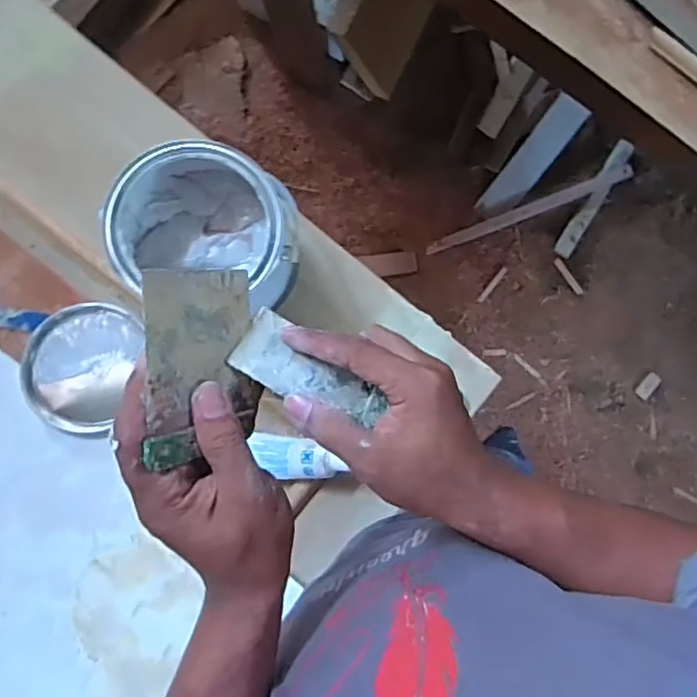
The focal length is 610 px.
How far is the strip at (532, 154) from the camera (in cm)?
146.2
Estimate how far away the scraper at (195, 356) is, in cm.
35.0
